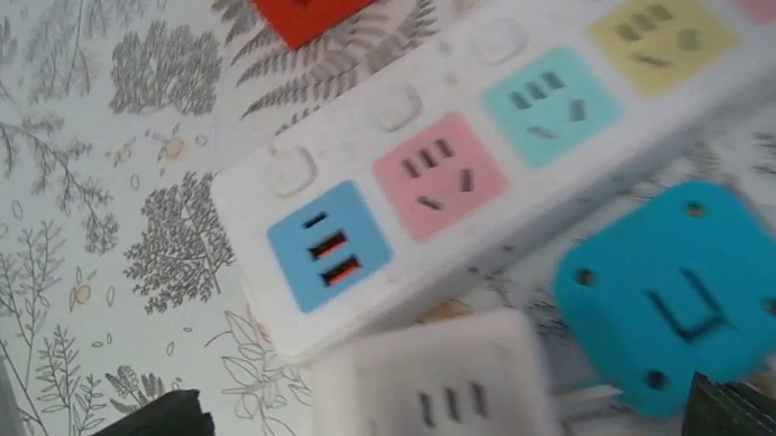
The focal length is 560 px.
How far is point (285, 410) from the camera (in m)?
0.198
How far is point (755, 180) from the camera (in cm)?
18.7
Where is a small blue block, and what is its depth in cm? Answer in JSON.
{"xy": [676, 291], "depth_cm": 16.6}
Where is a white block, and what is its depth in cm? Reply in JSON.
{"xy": [440, 426], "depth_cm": 12.8}
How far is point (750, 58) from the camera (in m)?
0.170
